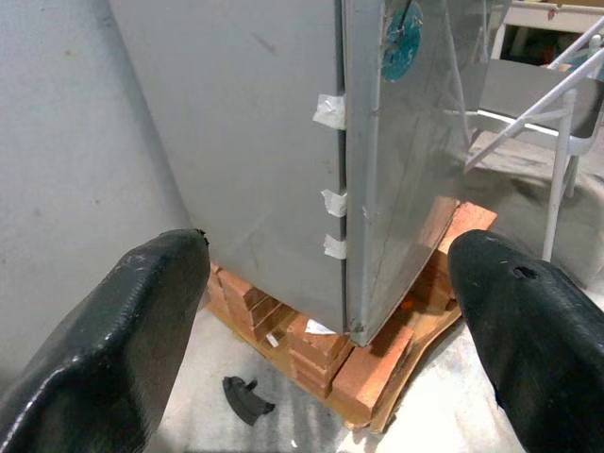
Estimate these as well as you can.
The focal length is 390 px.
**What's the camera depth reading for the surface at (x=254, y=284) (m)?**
0.808 m

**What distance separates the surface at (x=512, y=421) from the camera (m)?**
0.072 m

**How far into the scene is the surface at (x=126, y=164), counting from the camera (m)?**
0.747 m

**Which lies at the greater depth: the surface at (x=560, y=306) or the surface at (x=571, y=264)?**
the surface at (x=571, y=264)

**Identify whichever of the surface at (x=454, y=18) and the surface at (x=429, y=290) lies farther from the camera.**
the surface at (x=429, y=290)

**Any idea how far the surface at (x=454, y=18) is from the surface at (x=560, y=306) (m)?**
0.480 m

